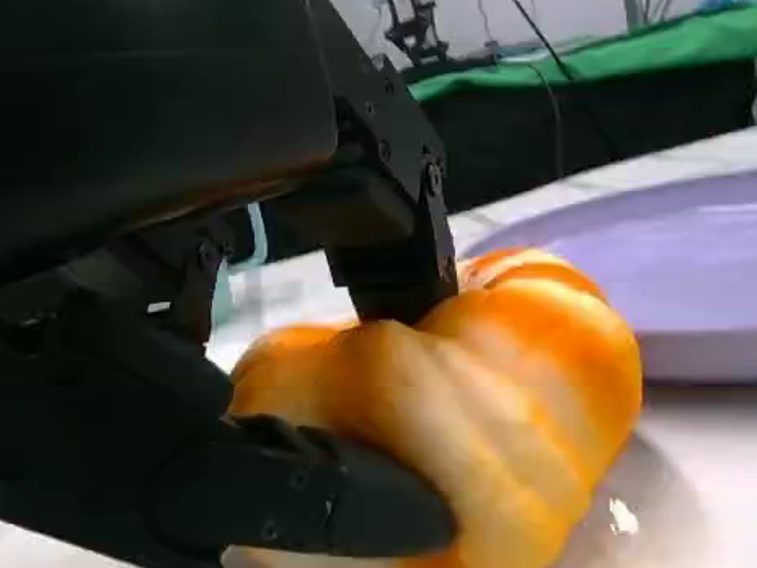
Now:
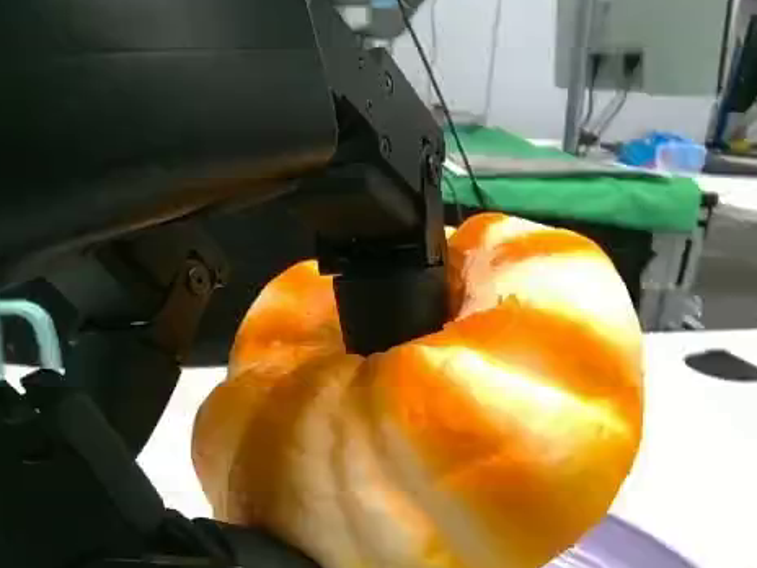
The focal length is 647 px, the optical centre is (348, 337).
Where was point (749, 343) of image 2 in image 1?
out of view
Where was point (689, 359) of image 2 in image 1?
out of view
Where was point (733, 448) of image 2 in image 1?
out of view
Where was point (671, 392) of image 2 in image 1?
out of view
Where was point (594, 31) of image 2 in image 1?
out of view
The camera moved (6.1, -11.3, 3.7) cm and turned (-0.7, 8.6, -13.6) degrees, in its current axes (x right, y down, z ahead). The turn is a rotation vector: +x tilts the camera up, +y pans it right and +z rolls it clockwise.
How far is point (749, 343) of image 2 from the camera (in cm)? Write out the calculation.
In image 1: out of view, so can't triangulate
Depth ≈ 57.7 cm
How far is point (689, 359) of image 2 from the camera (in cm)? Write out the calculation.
In image 1: out of view, so can't triangulate
Depth ≈ 53.7 cm
